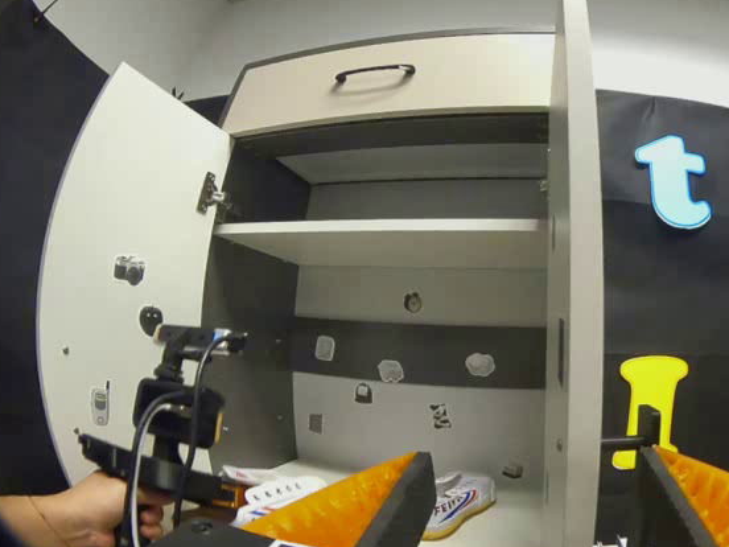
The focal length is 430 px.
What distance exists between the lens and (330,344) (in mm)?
807

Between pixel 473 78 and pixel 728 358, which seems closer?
pixel 473 78

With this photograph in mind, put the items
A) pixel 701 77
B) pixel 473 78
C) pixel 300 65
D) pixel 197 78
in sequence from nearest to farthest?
pixel 473 78
pixel 300 65
pixel 701 77
pixel 197 78

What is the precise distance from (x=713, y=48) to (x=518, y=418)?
180.2 centimetres

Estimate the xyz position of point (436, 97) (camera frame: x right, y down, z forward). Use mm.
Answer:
(77, -256, 501)

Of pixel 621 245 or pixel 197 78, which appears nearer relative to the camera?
pixel 621 245

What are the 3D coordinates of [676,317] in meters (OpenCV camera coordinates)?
(0.720, 0.128, 0.793)

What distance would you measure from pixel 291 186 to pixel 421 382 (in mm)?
472

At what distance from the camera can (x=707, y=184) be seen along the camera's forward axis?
0.808 m

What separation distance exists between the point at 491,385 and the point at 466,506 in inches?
10.02

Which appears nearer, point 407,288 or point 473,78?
point 473,78

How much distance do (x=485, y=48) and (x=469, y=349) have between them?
0.549 meters

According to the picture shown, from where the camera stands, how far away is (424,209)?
78.1 cm

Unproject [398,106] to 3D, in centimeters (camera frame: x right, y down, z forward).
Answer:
(3.0, -24.4, 51.7)

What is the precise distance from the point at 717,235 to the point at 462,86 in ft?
2.699

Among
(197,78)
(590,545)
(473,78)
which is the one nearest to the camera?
(590,545)

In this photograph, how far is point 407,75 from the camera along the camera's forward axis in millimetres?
527

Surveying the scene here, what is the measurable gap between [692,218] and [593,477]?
985 mm

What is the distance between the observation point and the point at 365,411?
0.758m

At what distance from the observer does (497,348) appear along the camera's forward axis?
69.1 cm

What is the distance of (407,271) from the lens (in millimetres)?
779

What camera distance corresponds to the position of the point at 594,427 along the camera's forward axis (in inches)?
6.06

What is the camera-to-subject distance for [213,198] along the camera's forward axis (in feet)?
1.884
